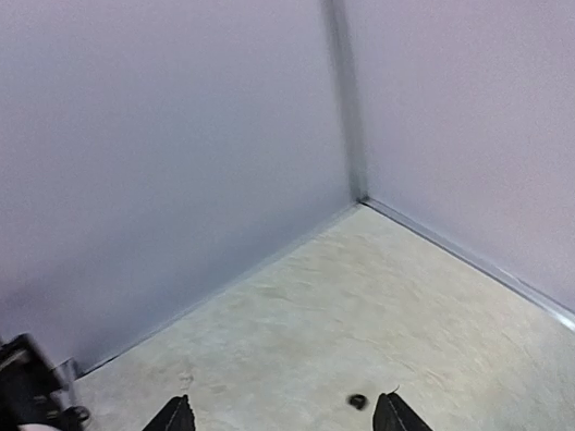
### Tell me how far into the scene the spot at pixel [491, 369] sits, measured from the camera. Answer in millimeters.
450 mm.

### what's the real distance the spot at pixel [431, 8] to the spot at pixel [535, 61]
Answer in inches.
7.0 in.

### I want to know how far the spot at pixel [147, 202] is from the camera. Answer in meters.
0.592 m.

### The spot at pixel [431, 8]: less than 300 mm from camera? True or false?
False.

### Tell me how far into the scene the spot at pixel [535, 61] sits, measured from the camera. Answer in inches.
15.0 in.

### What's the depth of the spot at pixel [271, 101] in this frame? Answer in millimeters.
651 mm.

